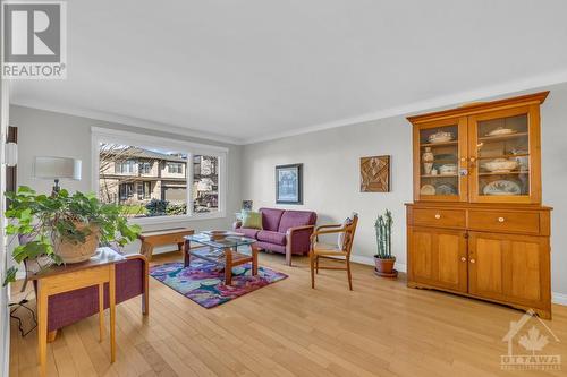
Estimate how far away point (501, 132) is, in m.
2.678
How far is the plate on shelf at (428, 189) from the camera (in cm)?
308.6
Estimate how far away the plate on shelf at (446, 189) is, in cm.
298.8
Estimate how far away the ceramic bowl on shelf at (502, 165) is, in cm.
267.8
